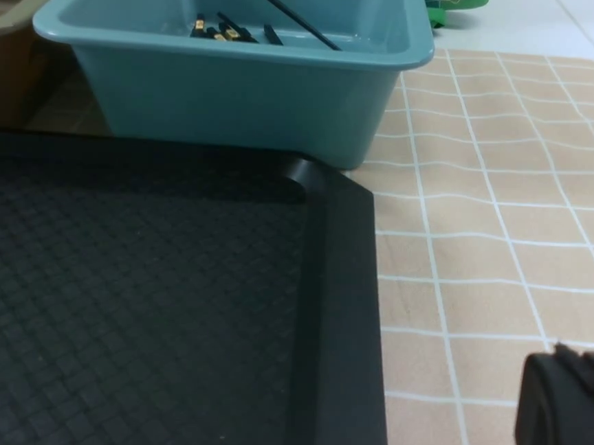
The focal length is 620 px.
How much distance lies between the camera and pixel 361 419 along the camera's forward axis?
0.240 metres

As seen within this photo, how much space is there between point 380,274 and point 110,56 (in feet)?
0.644

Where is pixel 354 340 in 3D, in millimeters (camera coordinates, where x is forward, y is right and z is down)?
(272, 25, 52)

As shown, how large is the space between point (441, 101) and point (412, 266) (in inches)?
8.68

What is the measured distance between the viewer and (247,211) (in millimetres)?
384

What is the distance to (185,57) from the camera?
1.183ft

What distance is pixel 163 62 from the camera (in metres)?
0.366

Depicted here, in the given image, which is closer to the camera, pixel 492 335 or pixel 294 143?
pixel 492 335

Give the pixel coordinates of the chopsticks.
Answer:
(226, 30)

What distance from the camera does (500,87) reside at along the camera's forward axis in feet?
1.825

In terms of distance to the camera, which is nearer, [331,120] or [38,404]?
[38,404]

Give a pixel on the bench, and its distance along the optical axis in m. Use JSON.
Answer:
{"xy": [563, 202], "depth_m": 0.413}

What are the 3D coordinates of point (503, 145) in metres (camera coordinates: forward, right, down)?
(0.471, 0.159, -0.060)

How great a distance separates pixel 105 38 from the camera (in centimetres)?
35.2

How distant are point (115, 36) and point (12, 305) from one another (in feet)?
0.506

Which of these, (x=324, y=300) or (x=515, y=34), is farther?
(x=515, y=34)

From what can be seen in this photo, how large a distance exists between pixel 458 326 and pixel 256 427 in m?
0.120

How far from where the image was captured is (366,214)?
342mm

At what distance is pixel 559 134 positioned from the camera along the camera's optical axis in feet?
1.610
